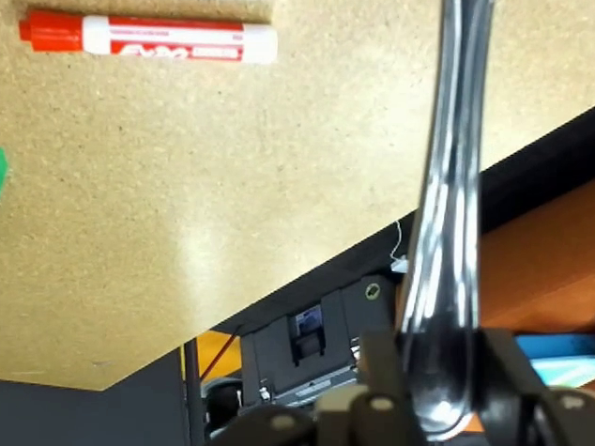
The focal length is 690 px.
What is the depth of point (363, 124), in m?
0.460
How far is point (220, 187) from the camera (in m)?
0.506
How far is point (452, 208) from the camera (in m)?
0.164
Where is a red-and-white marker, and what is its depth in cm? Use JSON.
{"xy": [110, 36], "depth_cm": 34.0}
